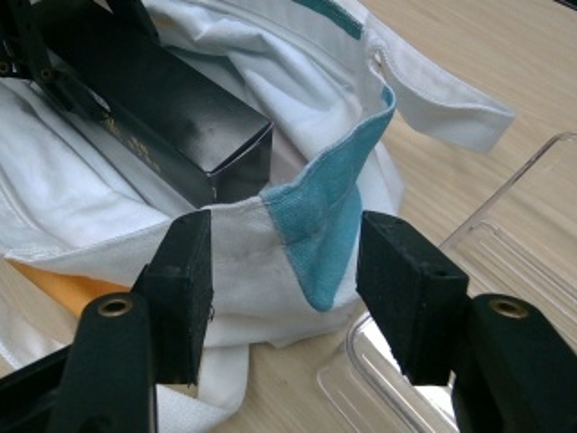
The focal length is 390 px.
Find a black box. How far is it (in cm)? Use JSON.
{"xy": [192, 130], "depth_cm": 20.5}
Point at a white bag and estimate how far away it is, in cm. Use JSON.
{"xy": [303, 56], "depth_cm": 23.6}
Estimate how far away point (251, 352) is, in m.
0.201
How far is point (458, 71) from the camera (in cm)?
32.0
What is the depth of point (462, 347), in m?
0.071
